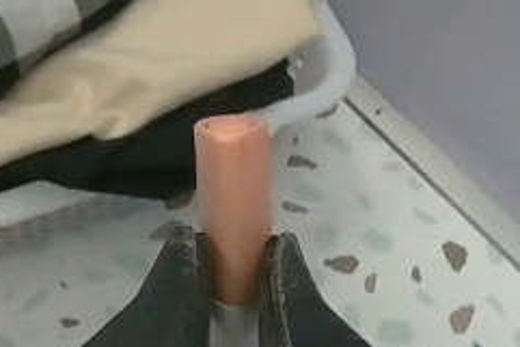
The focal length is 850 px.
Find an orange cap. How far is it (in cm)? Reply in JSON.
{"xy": [234, 143], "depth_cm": 13.6}
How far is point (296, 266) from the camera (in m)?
0.129
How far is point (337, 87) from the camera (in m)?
0.441
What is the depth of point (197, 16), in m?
0.442
